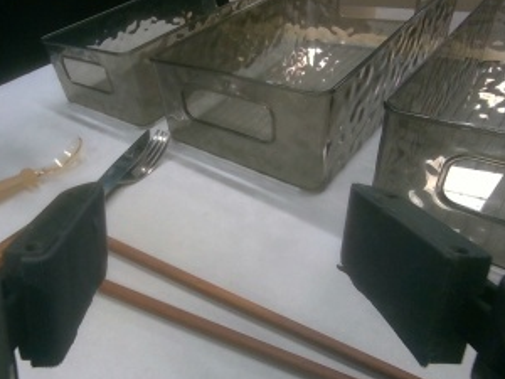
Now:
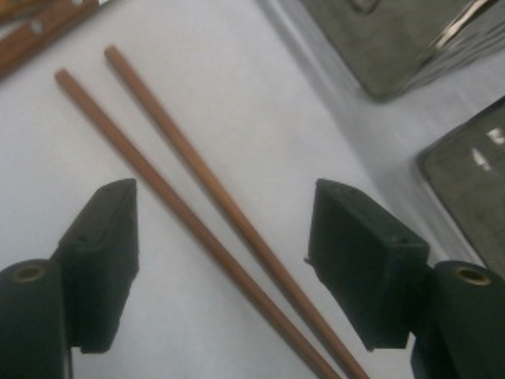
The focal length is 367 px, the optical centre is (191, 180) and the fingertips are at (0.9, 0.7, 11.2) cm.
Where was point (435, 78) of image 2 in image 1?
[345, 162]
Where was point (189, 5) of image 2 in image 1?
[153, 193]
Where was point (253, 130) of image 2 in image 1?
[240, 248]
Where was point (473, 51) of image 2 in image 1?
[352, 138]
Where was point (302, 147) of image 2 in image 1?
[283, 243]
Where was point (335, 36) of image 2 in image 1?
[264, 168]
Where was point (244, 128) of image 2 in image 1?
[233, 250]
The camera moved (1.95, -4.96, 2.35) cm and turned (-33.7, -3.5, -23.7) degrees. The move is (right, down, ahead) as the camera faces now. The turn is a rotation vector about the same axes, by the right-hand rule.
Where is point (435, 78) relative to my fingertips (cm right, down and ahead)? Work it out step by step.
Match in image 1: (345, 162)
Lens distortion: small
With the camera's turn undone = (345, 162) rotated by (33.7, 3.5, 23.7) degrees = (445, 5)
Shift in y = 5 − 78 = -73 px
Pixels from centre = 5 − 180 = -175 px
Depth = (focal length × move down − pixels from centre × move ahead) ÷ shift = (367 × (-4.96) − (-175) × 2.35) ÷ (-73) = (-1820.32 − (-411.25)) ÷ (-73) = -1409.07 ÷ (-73) = 19.3 cm
Right of the camera = (x − centre x) × depth ÷ focal length = (435 − 191) × 19.3 ÷ 367 = 12.8 cm
Down from the camera = (y − centre y) × depth ÷ focal length = (78 − 180) × 19.3 ÷ 367 = -5.4 cm
Offset = (right, down, depth) − fingertips = (12.8, -5.4, 19.3) − (0.9, 0.7, 11.2) = (11.9, -6.1, 8.1) cm
Between the fingers? no
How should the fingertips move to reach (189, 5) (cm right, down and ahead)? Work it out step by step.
Match in image 1: (153, 193)
Lens distortion: small
With the camera's turn undone = (153, 193) rotated by (33.7, 3.5, 23.7) degrees = (219, -55)
Shift in y = -55 − 5 = -60 px
Pixels from centre = -55 − 180 = -235 px
Depth = (focal length × move down − pixels from centre × move ahead) ÷ shift = (367 × (-4.96) − (-235) × 2.35) ÷ (-60) = (-1820.32 − (-552.25)) ÷ (-60) = -1268.07 ÷ (-60) = 21.1 cm
Right of the camera = (x − centre x) × depth ÷ focal length = (189 − 191) × 21.1 ÷ 367 = -0.1 cm
Down from the camera = (y − centre y) × depth ÷ focal length = (5 − 180) × 21.1 ÷ 367 = -10.1 cm
Offset = (right, down, depth) − fingertips = (-0.1, -10.1, 21.1) − (0.9, 0.7, 11.2) = (-1.0, -10.8, 9.9) cm
Between the fingers? no
